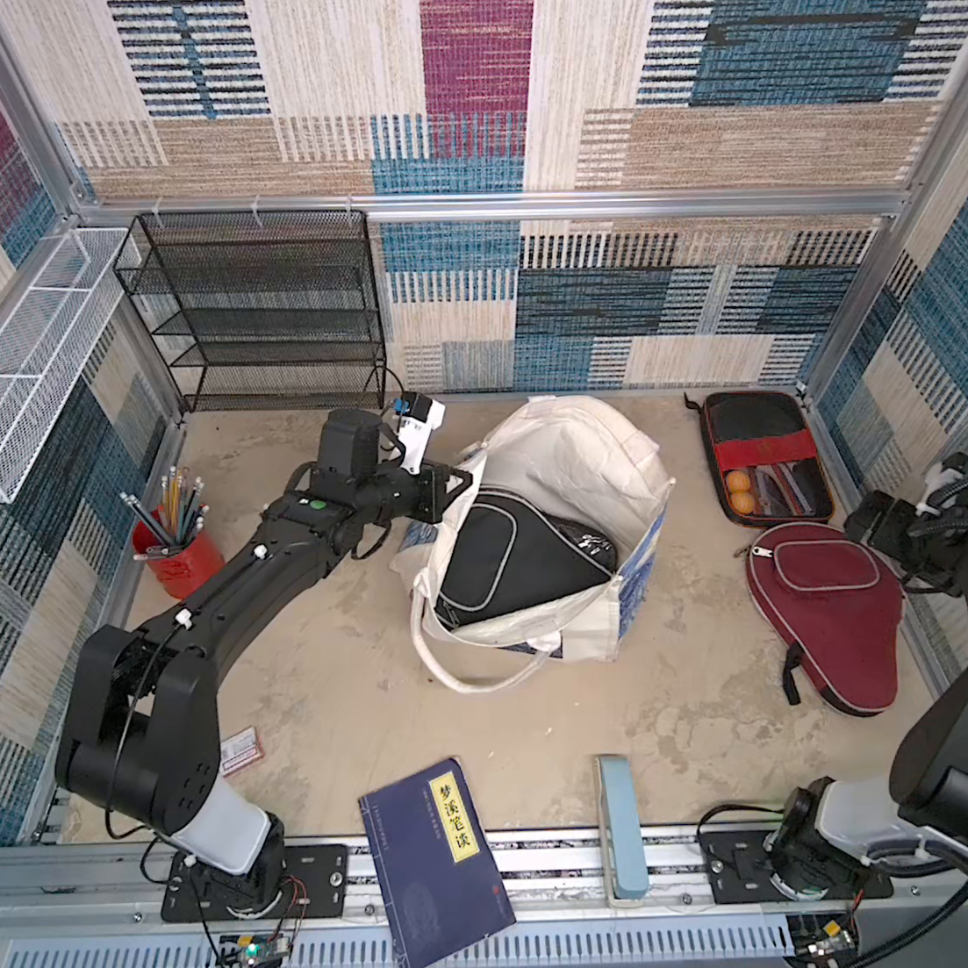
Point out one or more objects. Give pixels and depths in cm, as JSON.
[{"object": "small red white card", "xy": [249, 750], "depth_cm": 83.5}, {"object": "black wire mesh shelf", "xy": [239, 311], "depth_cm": 111.3}, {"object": "dark blue book", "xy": [440, 881], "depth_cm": 74.1}]
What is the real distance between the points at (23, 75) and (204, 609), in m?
0.75
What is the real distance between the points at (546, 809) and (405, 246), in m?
0.81
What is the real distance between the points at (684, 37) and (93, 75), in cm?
72.4
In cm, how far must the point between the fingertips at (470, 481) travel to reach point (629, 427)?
21.5
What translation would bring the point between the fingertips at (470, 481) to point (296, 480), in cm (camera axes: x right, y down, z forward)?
-18.1, -0.6, -15.5
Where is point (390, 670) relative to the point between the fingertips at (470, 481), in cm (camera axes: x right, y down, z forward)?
-11.0, 26.2, 6.6
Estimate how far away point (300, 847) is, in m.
0.77
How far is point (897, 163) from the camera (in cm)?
94.0
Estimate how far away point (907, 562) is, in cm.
75.9
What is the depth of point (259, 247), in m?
1.03
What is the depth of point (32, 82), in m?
0.83
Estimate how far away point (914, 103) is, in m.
0.87
